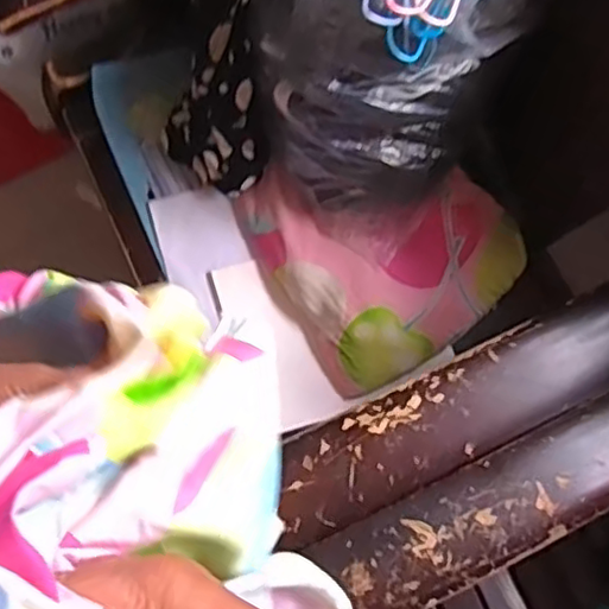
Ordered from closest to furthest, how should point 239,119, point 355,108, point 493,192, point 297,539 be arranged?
point 297,539, point 355,108, point 239,119, point 493,192

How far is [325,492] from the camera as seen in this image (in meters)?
0.685

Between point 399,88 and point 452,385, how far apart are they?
1.017ft

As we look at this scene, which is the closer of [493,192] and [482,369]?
[482,369]

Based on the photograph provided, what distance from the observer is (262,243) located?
93.2 centimetres

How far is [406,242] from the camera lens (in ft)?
2.976

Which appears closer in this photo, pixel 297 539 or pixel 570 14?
pixel 297 539

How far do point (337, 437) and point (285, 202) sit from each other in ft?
1.143

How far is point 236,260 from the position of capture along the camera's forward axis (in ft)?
3.069

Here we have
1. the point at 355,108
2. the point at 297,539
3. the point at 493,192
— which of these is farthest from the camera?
the point at 493,192

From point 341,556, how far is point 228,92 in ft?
1.718

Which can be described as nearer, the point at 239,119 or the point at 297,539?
the point at 297,539

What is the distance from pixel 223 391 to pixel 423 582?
13.58 inches

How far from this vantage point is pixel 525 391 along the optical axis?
0.717 metres

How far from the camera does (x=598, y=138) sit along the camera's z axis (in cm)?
84.1

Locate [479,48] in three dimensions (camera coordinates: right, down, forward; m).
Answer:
(0.171, -0.255, 0.735)

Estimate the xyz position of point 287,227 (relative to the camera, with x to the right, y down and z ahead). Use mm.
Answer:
(-23, -97, 920)

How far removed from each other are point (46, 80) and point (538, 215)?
646 millimetres

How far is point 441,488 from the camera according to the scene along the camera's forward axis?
0.690m

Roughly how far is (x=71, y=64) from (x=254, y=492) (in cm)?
75.3

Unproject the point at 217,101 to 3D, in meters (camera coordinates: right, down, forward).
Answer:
(-0.105, -0.244, 0.868)

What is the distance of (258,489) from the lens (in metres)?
0.456

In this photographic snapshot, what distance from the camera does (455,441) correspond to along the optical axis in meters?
0.695
